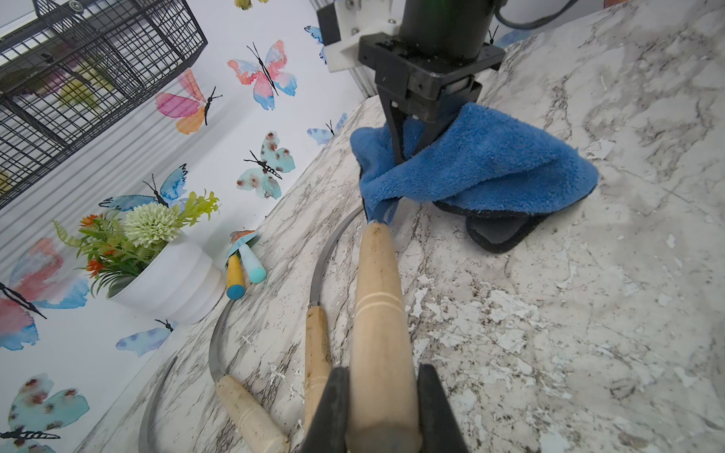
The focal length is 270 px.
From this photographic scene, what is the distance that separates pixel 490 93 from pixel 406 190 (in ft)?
0.934

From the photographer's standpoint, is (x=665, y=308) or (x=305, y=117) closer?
(x=665, y=308)

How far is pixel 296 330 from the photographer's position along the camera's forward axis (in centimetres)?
30.5

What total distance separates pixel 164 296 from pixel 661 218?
1.777 ft

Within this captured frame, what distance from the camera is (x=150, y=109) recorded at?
1.596 ft

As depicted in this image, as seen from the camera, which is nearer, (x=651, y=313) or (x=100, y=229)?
(x=651, y=313)

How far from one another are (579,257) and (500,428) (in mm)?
122

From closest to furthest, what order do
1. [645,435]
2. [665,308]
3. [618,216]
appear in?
[645,435]
[665,308]
[618,216]

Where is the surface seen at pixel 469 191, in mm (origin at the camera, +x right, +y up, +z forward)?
(84, 26, 207)

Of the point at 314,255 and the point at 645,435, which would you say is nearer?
the point at 645,435

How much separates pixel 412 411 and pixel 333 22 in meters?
0.230

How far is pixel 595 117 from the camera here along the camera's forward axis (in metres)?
0.256

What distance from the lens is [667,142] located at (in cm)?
20.2

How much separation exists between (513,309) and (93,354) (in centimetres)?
63.1

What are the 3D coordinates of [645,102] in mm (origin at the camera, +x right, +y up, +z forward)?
(260, 107, 235)

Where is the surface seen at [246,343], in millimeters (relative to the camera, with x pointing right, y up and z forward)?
(-144, -138, 342)

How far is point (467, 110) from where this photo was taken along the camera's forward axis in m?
0.168

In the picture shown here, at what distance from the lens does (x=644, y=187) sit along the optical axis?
0.627 feet

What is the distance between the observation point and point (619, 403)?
0.438ft

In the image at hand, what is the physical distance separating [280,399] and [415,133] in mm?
258

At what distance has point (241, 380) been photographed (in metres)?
0.306

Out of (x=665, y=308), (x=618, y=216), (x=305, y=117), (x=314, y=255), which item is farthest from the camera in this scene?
(x=305, y=117)

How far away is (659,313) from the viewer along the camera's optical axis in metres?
0.145
